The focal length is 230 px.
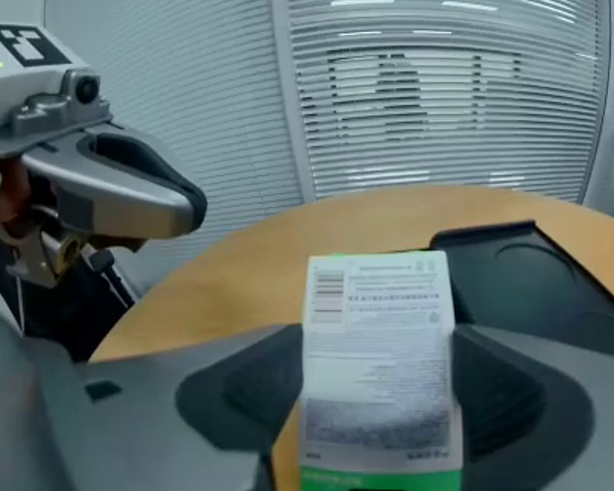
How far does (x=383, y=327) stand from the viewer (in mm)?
99

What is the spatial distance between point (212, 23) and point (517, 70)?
0.90 m

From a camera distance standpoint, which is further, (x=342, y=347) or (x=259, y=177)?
(x=259, y=177)

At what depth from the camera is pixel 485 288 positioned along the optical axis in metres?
0.17

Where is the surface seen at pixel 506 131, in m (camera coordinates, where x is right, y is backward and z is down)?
(0.604, -0.478, -0.350)

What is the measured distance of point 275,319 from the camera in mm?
281

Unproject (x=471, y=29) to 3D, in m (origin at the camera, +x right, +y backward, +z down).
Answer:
(0.400, -0.341, -0.574)

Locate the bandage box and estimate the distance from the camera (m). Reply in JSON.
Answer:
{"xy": [380, 376], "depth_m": 0.092}

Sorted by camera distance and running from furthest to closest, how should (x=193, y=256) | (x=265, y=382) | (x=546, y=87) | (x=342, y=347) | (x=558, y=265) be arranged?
(x=193, y=256) > (x=546, y=87) > (x=558, y=265) > (x=342, y=347) > (x=265, y=382)

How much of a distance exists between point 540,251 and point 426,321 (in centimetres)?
21.2

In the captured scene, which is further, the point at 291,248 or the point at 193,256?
the point at 193,256

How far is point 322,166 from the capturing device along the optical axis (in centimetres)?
66.0

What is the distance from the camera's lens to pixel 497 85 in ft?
1.34

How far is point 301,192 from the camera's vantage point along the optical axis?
709 millimetres

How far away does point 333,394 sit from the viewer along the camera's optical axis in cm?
9.5

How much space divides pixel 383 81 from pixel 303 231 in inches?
17.68

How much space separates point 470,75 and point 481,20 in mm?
166

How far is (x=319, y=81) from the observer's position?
1.699 feet

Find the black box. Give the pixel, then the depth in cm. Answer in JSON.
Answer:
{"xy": [558, 275], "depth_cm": 14.0}
